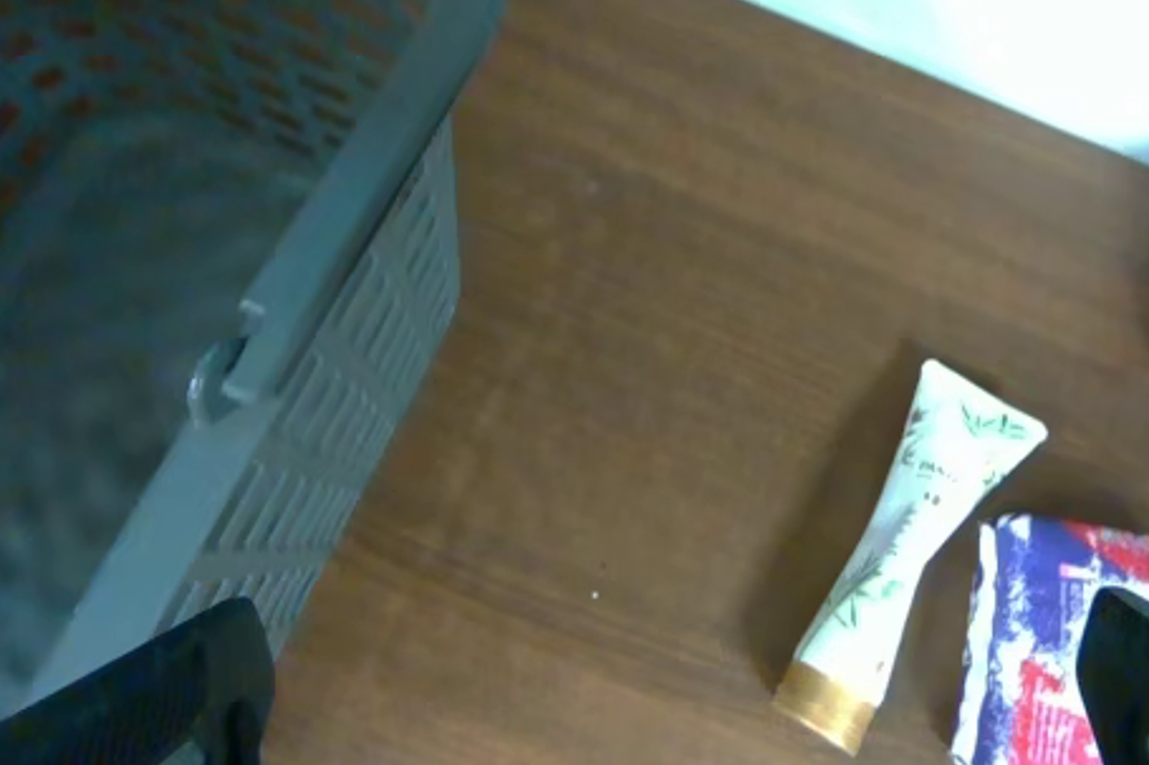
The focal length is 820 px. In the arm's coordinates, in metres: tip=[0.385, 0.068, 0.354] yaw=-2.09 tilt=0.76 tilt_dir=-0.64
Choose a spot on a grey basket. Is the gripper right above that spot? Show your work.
Grey basket: pixel (170, 61)
Where the gripper would land: (601, 607)
Error right in the picture ≈ -0.228 m
Error up in the picture ≈ 0.261 m
Picture right, in the arm's axes = (cos(yaw), sin(yaw)) = (cos(-2.09), sin(-2.09)) = (-0.496, -0.868)
Picture up, in the arm's axes = (-sin(yaw), cos(yaw)) = (0.868, -0.496)
Move = error right × picture right + error up × picture up = -0.228 × (-0.496, -0.868) + 0.261 × (0.868, -0.496) = (0.340, 0.068) m
New position = tip + move = (0.385, 0.068) + (0.340, 0.068) = (0.725, 0.136) m
Distance to move = √(0.340² + 0.068²) = 0.347 m
Lined up (within 0.02 m)? 0.347 ≥ 0.02, so no
